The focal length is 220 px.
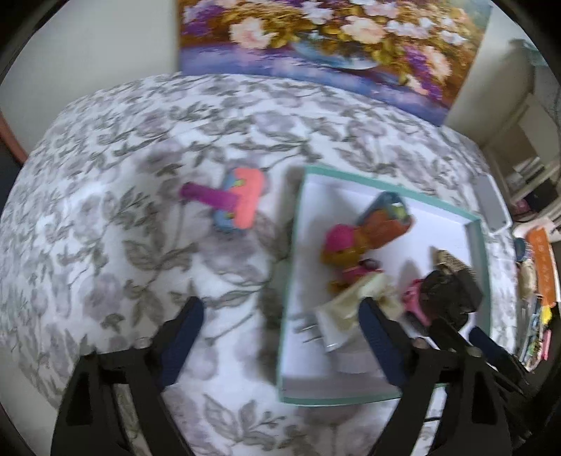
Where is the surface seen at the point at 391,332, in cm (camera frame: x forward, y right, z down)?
(7.8, 4.8, 3.9)

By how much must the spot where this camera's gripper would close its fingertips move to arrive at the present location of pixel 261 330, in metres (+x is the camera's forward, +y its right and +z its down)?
(0.054, -0.017, 0.047)

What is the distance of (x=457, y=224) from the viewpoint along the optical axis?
0.807 feet

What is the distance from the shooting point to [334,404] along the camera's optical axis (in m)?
0.136

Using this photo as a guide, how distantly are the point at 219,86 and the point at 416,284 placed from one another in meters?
0.430

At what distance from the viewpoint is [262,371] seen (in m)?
0.170

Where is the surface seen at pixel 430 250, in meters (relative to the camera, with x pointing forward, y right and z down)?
(0.225, 0.192, 0.012)

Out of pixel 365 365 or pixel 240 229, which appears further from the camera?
pixel 240 229

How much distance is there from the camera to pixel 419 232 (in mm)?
232

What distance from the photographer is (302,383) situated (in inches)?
6.57

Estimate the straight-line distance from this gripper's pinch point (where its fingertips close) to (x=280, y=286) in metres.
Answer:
0.070

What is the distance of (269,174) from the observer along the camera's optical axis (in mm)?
241

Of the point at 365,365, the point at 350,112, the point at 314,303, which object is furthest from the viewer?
the point at 350,112

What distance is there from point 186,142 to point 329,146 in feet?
0.639

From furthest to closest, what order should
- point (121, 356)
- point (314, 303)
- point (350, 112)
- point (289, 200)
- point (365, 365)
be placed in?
point (350, 112)
point (289, 200)
point (314, 303)
point (365, 365)
point (121, 356)

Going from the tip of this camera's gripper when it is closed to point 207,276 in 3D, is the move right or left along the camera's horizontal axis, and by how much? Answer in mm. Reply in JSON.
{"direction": "left", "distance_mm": 69}

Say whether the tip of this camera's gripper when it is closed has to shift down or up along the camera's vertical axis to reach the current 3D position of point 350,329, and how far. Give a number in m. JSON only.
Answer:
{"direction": "down", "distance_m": 0.039}

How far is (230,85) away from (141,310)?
14.87 inches

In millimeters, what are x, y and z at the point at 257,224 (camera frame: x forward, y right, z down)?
(220, -22, -17)

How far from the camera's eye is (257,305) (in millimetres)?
192

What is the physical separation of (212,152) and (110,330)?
24.5cm

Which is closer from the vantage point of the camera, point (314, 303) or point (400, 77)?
point (314, 303)

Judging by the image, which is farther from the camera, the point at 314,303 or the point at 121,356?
the point at 314,303

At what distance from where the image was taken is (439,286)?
0.174 metres

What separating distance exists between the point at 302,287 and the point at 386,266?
9.6cm

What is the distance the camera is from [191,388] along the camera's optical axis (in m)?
0.156

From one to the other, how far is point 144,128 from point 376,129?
0.377 meters
